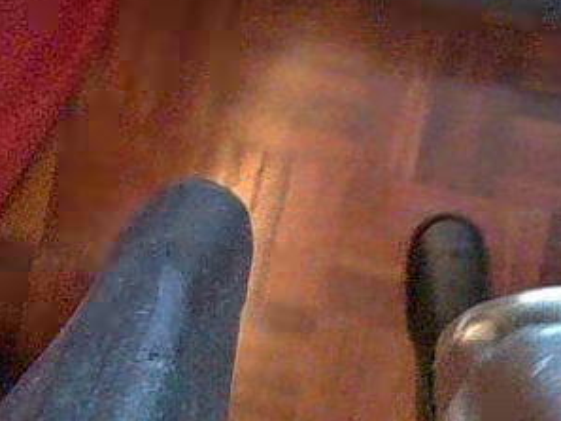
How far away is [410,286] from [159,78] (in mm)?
273

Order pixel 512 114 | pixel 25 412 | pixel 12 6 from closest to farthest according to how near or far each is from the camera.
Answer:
pixel 25 412
pixel 12 6
pixel 512 114

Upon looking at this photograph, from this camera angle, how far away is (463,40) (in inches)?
24.48

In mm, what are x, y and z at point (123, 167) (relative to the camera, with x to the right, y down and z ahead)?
(-132, -38, 662)

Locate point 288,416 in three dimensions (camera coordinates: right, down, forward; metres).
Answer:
(0.007, 0.173, 0.655)

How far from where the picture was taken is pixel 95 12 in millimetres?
623

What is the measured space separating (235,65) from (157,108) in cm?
7.5

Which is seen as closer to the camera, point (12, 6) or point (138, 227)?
point (138, 227)

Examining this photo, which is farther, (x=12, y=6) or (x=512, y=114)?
(x=512, y=114)

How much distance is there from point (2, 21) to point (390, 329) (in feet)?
1.231

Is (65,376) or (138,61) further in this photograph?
(138,61)

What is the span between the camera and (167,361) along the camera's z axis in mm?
65

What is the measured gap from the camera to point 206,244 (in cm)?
8.5

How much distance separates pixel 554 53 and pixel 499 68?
4.7 cm

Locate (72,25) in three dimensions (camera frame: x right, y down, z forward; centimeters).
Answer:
(-16.0, -14.4, 60.3)

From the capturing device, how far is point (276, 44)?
25.25 inches

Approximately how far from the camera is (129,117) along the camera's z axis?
65.9 cm

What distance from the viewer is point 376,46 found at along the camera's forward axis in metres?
0.631

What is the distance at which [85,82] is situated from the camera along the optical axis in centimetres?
66.1

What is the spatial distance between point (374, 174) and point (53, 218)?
0.274 m

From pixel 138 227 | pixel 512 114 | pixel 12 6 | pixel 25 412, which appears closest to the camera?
pixel 25 412

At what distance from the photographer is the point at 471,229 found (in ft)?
2.047

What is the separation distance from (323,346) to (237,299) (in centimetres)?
56.6
